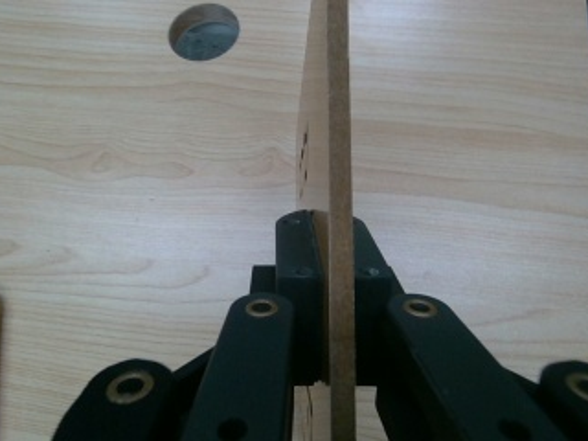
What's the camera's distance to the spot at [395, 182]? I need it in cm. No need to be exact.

Roughly 23 cm

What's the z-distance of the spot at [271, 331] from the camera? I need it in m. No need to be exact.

Roughly 0.07 m

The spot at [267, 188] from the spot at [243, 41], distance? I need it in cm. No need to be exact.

Roughly 11 cm

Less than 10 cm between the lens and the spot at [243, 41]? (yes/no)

No

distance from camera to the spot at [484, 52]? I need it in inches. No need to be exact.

Roughly 10 in

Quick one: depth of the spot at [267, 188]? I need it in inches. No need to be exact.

Roughly 9 in

